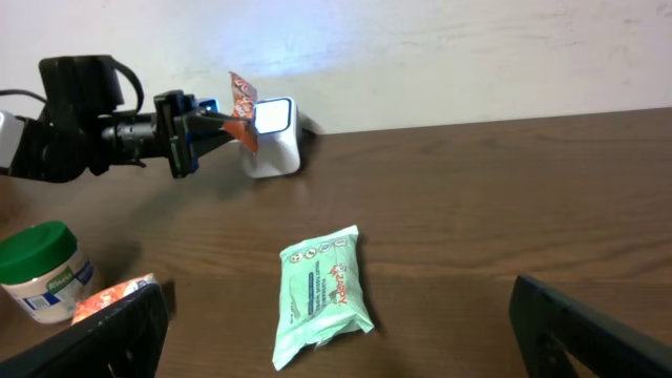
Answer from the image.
**If the picture loses rows of pixels from its top, does the green-lidded jar at <49, 279> outlast the orange packet at <242, 129>?**
Yes

**With 12 o'clock as straight ahead, which is closer to the direction of the green-lidded jar at <49, 279> for a viewer in front of the camera looking back at it: 3 o'clock or 9 o'clock?**
3 o'clock

**After a horizontal mirror of the image, is the green-lidded jar at <49, 279> found to the left or right of the orange packet at <242, 129>?**
Right

**Scanning this photo from top to bottom, which of the orange packet at <242, 129> or the green-lidded jar at <49, 279> do you reach last?**
The green-lidded jar

**Would a sideways shift to the camera's left take the gripper away from or toward the orange packet at <242, 129>?**
Toward

